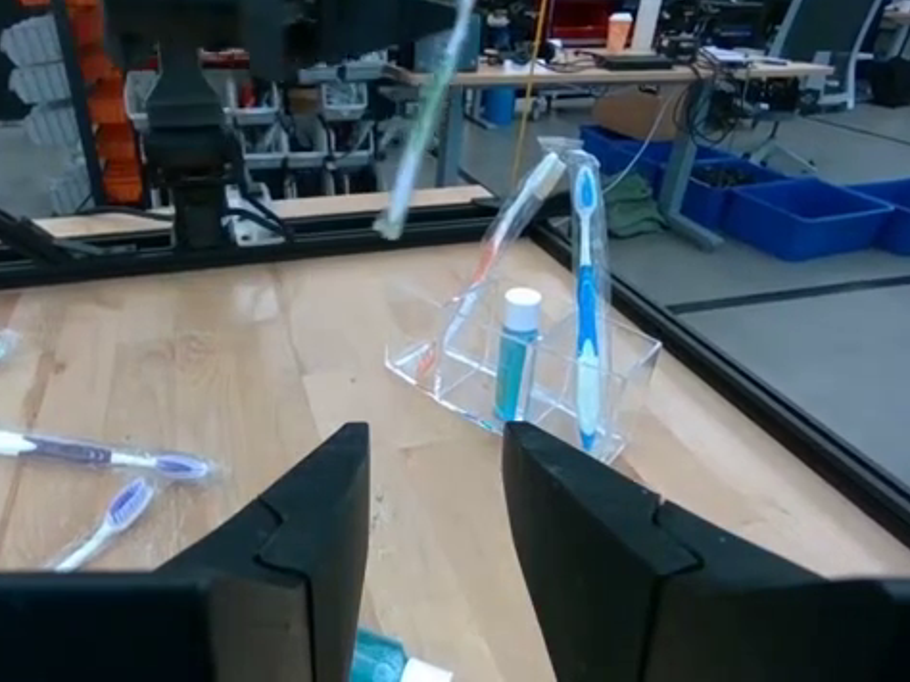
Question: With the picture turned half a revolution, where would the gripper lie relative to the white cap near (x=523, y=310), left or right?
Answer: Right.

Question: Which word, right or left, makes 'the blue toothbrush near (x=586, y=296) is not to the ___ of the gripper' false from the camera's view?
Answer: Right.

